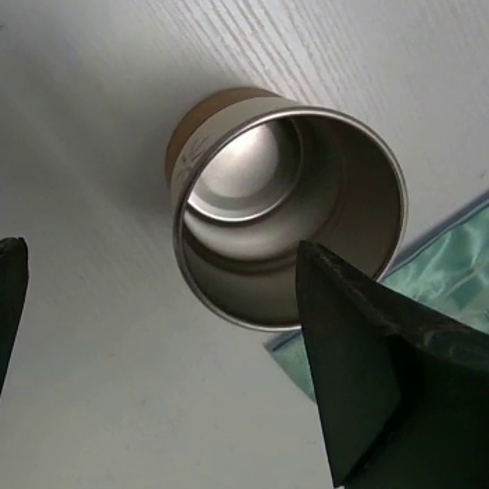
Is the cup inside 50mm of the manipulator's finger tips? Reply YES or NO.
NO

